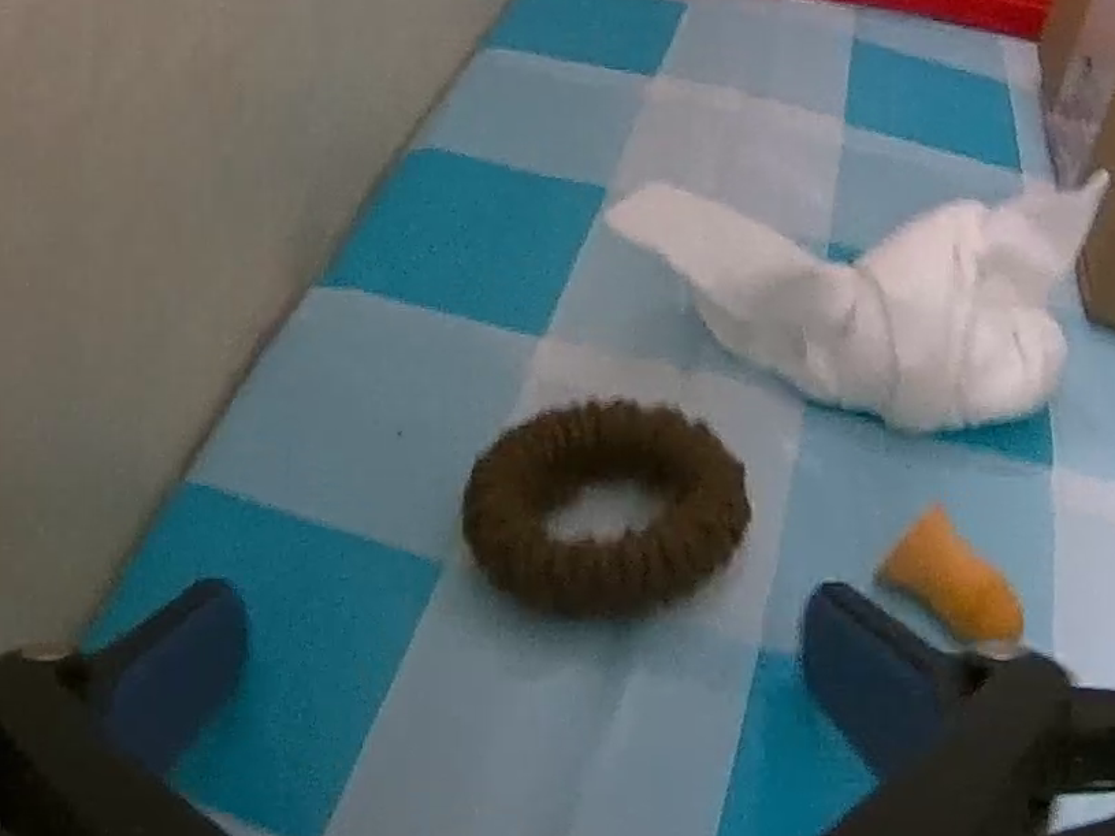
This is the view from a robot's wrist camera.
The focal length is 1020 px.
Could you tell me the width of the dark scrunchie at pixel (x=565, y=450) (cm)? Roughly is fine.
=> Something like 5 centimetres.
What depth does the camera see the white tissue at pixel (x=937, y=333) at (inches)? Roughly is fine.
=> It's 7 inches away.
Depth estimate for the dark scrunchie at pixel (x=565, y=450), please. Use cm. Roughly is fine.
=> About 17 centimetres.
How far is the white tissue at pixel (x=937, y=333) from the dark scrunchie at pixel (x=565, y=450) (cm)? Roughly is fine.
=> Best guess: 7 centimetres.
